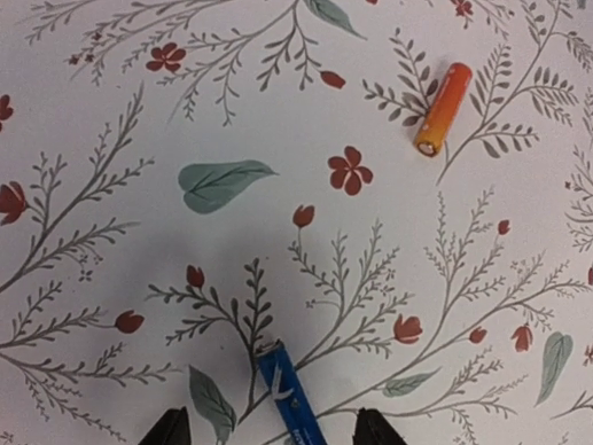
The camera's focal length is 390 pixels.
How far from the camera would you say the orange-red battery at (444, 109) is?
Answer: 13.7 centimetres
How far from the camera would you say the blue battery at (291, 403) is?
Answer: 12.0 centimetres
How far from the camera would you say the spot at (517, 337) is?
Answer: 14.0 centimetres
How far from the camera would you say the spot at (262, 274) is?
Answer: 12.9 centimetres
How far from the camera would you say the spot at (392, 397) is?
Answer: 12.9 centimetres
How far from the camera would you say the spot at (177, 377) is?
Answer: 12.0 centimetres
